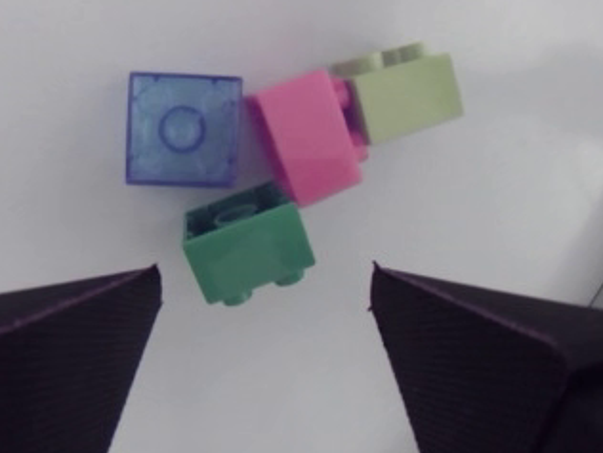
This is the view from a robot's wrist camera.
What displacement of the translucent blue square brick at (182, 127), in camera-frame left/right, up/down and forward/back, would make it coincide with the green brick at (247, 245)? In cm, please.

right: 1.8 cm, down: 3.1 cm, back: 0.5 cm

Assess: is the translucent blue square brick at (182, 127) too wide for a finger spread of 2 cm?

yes

